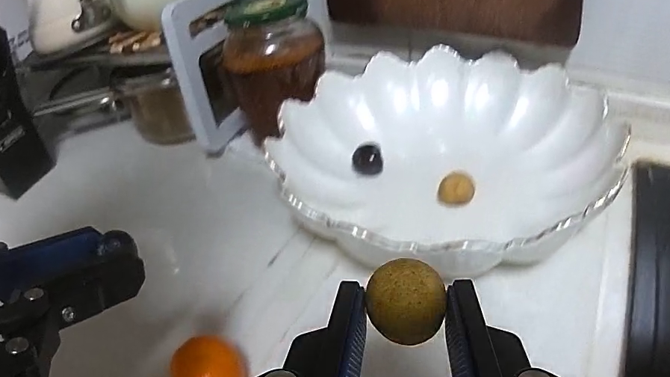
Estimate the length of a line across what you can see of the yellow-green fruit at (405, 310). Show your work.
Actual size ≈ 2.3 cm
Edge pixels: (405, 259), (405, 344)
Size in the image = 344 - 259 = 85 px
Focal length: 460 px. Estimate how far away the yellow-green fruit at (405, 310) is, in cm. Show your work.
Depth = focal length * actual size / size in the image = 460 * 2.3 / 85 = 12.4 cm
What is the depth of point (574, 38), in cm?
39.1
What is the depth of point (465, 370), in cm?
8.3
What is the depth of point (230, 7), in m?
0.450
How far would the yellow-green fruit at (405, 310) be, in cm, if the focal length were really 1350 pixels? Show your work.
Depth = focal length * actual size / size in the image = 1350 * 2.3 / 85 = 36.5 cm
